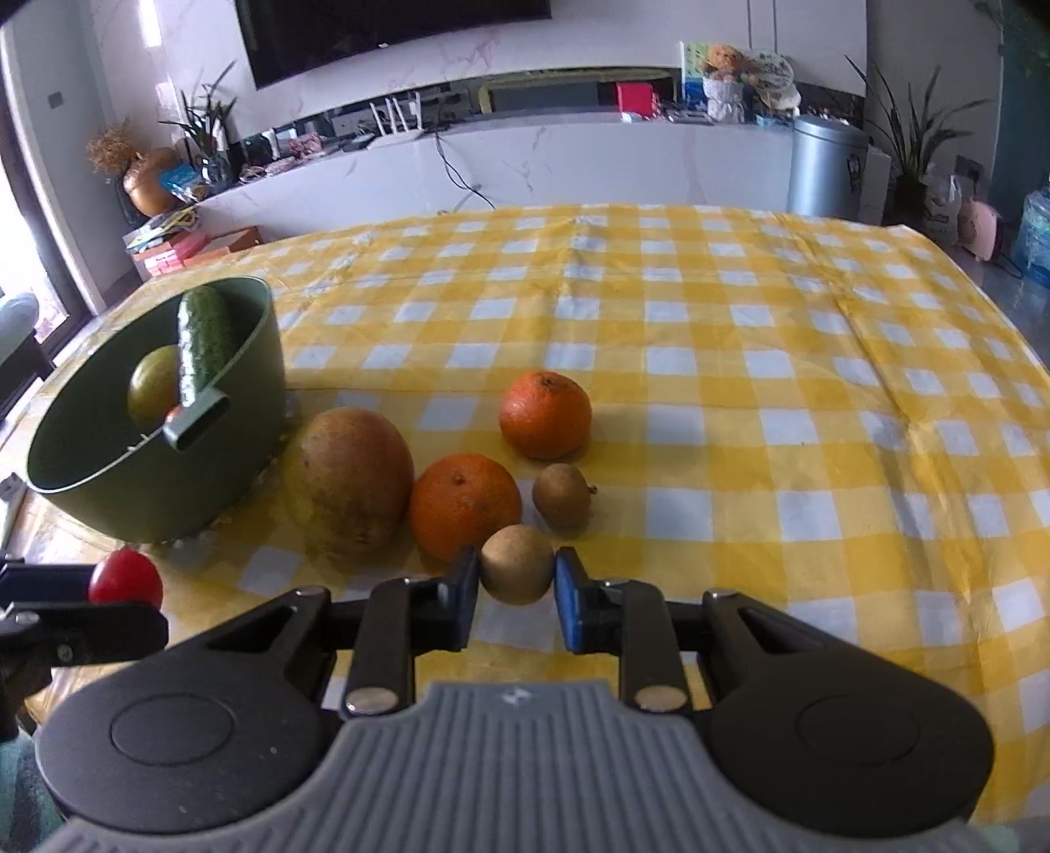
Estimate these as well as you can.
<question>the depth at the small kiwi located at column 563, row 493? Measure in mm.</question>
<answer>202 mm</answer>
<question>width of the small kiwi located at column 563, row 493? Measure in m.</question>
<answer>0.028 m</answer>
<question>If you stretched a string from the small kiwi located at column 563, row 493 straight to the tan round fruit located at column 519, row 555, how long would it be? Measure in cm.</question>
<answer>7.2 cm</answer>
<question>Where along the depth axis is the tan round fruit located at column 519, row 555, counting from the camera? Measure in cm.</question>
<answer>13.3 cm</answer>
